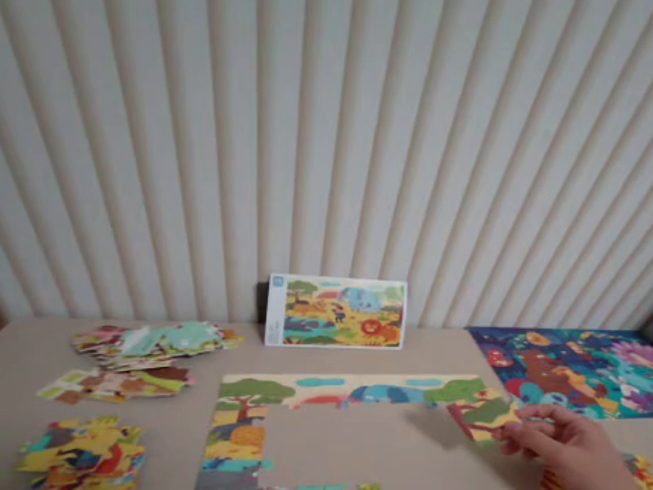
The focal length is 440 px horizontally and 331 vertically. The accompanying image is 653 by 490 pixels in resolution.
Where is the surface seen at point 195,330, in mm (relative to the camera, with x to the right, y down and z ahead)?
(-152, 134, 527)

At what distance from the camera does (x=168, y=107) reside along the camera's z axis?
1261mm

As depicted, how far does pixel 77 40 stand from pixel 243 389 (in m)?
1.197

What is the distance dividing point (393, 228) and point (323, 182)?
0.253m

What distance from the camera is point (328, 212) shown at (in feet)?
4.301

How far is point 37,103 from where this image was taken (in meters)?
1.310

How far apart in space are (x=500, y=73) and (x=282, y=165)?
23.47 inches

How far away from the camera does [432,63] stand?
1.089 m

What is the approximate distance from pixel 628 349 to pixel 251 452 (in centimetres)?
56.3

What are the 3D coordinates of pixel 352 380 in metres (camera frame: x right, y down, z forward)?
(0.031, 0.208, 0.487)

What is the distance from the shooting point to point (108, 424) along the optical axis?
0.383 m

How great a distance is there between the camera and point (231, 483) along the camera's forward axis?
13.28 inches

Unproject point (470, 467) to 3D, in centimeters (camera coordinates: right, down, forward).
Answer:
(13.5, 27.7, 35.9)

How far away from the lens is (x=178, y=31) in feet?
3.823

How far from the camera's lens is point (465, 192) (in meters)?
1.192

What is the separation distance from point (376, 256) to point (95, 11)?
3.160ft

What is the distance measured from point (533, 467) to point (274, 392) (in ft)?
0.915

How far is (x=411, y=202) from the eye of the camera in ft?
4.088
